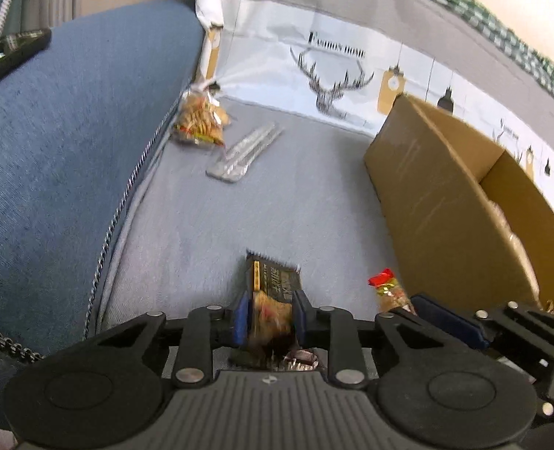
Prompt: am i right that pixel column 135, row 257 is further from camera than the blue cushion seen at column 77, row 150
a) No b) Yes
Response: b

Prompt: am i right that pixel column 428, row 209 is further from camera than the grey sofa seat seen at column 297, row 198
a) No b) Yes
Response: a

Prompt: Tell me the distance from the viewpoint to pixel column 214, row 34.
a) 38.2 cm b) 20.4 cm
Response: a

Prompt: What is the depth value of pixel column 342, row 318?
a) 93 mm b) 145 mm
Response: a

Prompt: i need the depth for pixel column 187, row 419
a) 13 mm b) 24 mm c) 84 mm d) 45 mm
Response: d

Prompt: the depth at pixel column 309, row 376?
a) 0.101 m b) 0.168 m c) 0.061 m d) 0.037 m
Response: c

